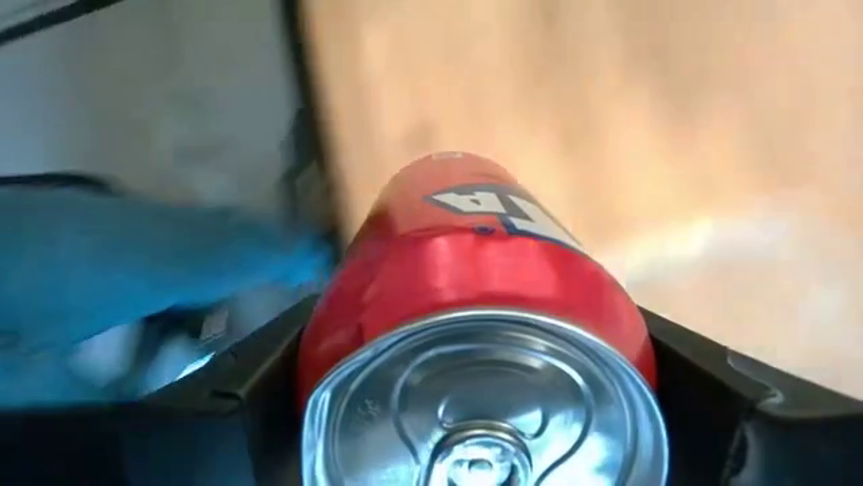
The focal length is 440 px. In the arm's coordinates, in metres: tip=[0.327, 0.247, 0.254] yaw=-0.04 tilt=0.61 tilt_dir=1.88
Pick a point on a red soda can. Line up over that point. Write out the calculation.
Red soda can: pixel (479, 289)
Going straight down, the gripper lands at: (473, 318)
Error right in the image ~ 0.007 m
Error up in the image ~ 0.003 m
Image right, in the arm's axes = (cos(yaw), sin(yaw)) = (cos(-0.04), sin(-0.04)) = (0.999, -0.040)
Image up, in the arm's axes = (-sin(yaw), cos(yaw)) = (0.040, 0.999)
Move = error right * image right + error up * image up = 0.007 * (0.999, -0.040) + 0.003 * (0.040, 0.999) = (0.007, 0.003) m
New position = tip + move = (0.327, 0.247) + (0.007, 0.003) = (0.334, 0.250) m
Length of the move = sqrt(0.007**2 + 0.003**2) = 0.008 m
Lined up before moving (within 0.02 m)? 0.008 < 0.02, so yes
